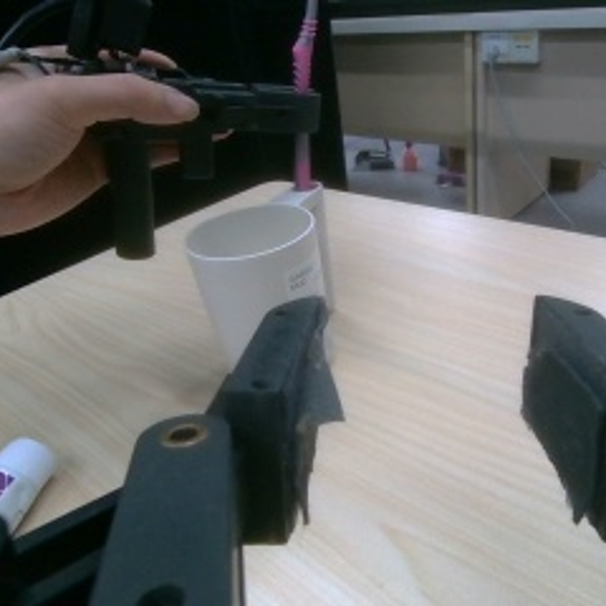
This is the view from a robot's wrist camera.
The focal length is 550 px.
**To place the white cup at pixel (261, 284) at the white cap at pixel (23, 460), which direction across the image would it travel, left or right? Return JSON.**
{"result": "left"}

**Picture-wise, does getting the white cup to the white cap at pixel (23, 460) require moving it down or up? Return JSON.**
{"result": "down"}

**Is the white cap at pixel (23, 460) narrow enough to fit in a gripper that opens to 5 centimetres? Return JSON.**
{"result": true}

